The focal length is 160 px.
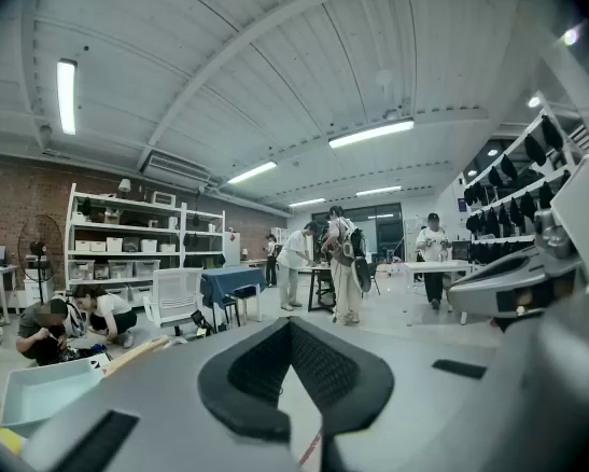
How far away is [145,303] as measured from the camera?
3.574ft

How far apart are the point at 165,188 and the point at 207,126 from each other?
6.084 ft

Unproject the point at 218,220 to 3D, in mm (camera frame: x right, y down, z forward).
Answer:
(-1938, -399, 3867)

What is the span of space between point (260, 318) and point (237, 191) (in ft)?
12.311

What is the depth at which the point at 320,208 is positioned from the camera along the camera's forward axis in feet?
18.937

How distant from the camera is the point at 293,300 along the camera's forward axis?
282.2 centimetres

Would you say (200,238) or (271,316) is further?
(200,238)

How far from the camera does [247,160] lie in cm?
300.3

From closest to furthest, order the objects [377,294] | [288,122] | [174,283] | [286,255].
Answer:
[174,283], [288,122], [286,255], [377,294]

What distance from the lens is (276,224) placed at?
6095mm

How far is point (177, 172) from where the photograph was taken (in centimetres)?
259.4

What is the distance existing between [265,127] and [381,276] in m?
5.216

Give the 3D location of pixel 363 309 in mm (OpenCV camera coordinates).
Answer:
(1140, 1209, 2445)

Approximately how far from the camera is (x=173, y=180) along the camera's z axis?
2.858 metres

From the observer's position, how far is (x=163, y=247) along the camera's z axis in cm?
243.7

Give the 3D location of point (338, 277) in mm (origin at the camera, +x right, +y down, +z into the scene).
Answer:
(581, 544, 2070)

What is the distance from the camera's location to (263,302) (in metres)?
3.041

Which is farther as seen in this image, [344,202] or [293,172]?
[344,202]

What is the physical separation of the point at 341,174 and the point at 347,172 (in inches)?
5.46

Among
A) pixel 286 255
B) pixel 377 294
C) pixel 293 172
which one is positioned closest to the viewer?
pixel 286 255

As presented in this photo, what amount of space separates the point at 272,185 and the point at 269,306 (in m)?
3.149

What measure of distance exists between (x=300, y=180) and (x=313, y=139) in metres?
1.657

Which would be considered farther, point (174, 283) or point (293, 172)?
point (293, 172)
